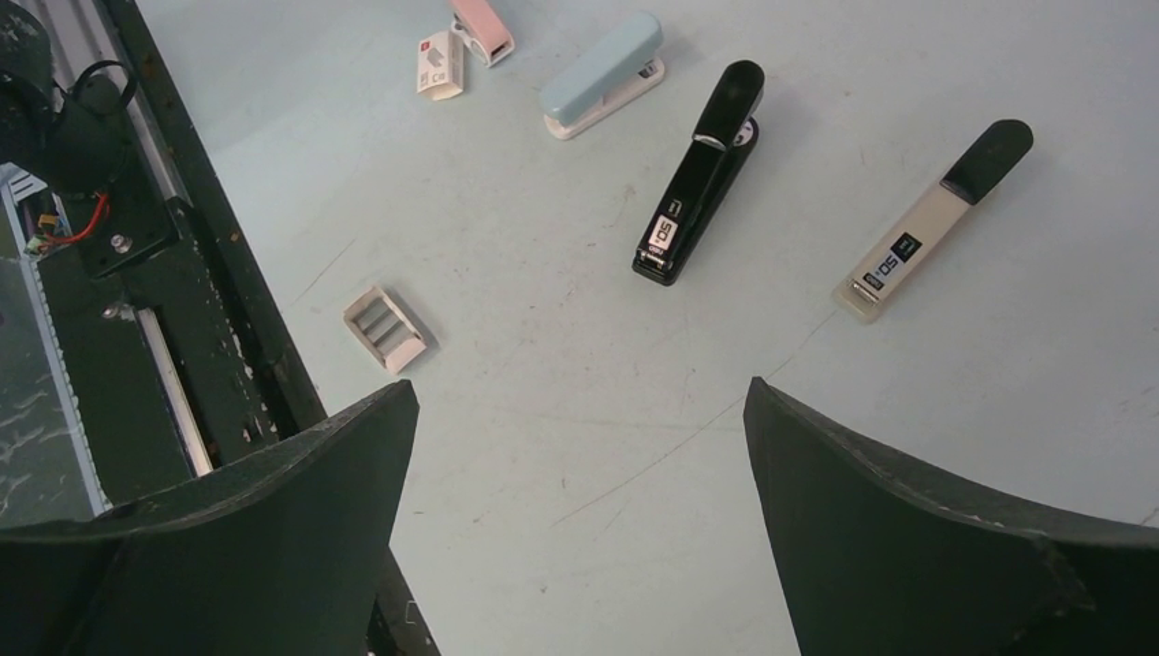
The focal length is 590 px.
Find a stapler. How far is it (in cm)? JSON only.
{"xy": [726, 133], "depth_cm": 37.7}
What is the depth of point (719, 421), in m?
0.379
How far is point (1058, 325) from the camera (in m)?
0.381
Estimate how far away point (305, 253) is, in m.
0.447
